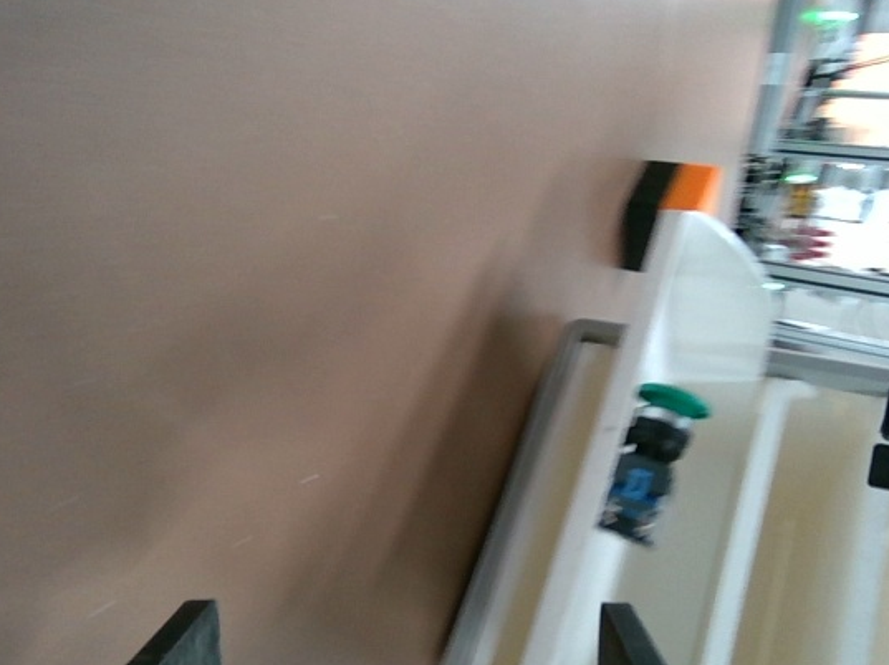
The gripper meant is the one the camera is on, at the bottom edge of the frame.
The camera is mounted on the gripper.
Tool frame: the green button's up/down offset from the tool axis?

Target offset 4.6 centimetres up.

In the photo, does the green button appear to the left of the hand? Yes or no?

no

What's the forward offset of the green button from the fingertips along the tool axis?

18.4 centimetres from the fingertips.

